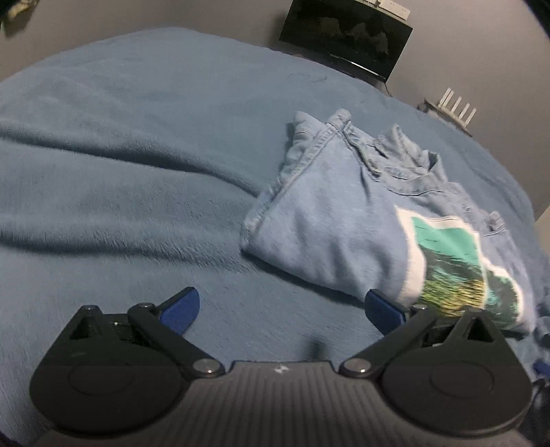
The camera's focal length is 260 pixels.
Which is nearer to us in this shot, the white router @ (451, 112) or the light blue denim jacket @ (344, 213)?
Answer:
The light blue denim jacket.
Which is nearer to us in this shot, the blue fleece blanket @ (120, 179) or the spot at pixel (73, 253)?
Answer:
The spot at pixel (73, 253).
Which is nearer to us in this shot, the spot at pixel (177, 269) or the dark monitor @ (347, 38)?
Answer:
The spot at pixel (177, 269).
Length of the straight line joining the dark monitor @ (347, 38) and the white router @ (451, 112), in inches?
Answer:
34.0 inches.
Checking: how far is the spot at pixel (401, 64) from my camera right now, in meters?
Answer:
1.246 meters.
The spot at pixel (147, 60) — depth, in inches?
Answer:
16.5 inches.
